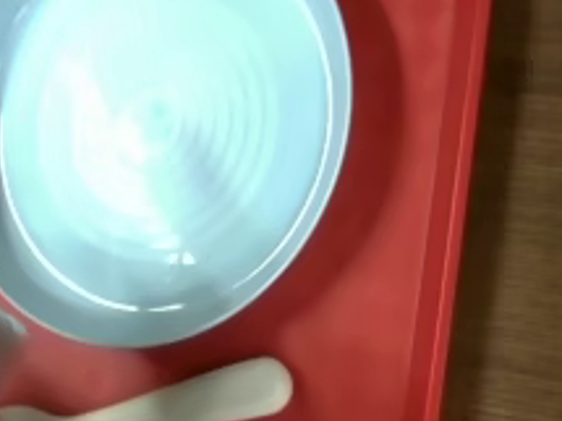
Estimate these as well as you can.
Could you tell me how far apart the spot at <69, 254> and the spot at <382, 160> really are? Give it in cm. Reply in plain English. Best guess: 14.1 cm.
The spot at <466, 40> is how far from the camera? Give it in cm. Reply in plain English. 30.1 cm, roughly.
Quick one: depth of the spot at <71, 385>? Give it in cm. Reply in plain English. Looks like 35.9 cm.
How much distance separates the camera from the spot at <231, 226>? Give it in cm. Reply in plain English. It's about 33.7 cm away.
